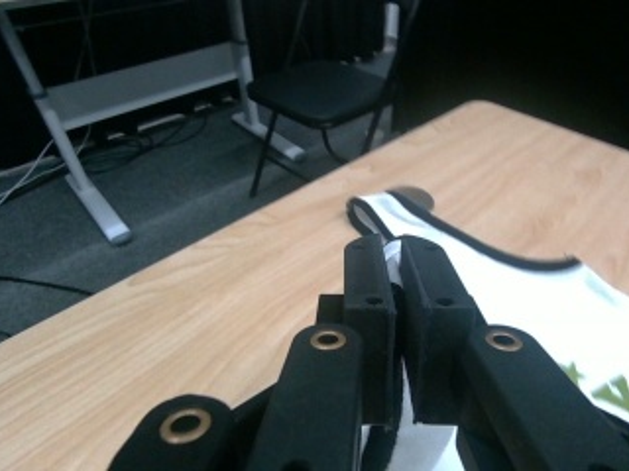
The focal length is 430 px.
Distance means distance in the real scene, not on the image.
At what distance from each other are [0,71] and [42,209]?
1.609 feet

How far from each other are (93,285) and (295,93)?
82.5 centimetres

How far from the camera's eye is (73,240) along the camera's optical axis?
58.13 inches

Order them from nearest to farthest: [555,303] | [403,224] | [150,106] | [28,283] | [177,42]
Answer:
[555,303]
[403,224]
[28,283]
[177,42]
[150,106]

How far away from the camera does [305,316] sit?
30.1 centimetres

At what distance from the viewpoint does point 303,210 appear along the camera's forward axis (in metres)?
0.39

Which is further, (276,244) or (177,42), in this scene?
(177,42)

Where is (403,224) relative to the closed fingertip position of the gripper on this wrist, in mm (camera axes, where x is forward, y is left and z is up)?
(245, -57, 17)

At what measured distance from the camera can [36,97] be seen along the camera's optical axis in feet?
4.61

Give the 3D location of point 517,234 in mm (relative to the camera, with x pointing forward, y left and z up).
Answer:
(355, -176, 1)

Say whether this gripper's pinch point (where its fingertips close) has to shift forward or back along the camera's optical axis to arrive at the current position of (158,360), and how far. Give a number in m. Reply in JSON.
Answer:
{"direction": "forward", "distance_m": 0.171}

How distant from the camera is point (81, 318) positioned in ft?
1.03

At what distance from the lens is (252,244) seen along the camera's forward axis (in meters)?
0.36

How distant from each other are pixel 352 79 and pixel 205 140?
884 millimetres

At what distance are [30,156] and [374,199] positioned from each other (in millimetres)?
1841

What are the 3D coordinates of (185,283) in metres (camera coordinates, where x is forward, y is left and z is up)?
(0.333, 0.097, -0.037)

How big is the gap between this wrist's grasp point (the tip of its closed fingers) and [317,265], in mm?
229

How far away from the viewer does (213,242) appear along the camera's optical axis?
36.7 centimetres

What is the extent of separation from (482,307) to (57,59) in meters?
1.73

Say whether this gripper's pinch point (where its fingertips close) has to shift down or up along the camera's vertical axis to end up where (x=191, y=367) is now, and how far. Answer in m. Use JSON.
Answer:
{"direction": "down", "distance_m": 0.077}

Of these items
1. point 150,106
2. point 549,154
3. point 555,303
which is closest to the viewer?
point 555,303

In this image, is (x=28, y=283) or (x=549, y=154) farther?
(x=28, y=283)

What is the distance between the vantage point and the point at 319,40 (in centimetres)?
225.2

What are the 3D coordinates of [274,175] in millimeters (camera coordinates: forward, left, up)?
(1706, 156, 237)

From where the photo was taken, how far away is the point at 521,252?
1.112 feet

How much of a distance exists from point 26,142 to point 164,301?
1.78 meters

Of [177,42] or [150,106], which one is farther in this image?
[150,106]
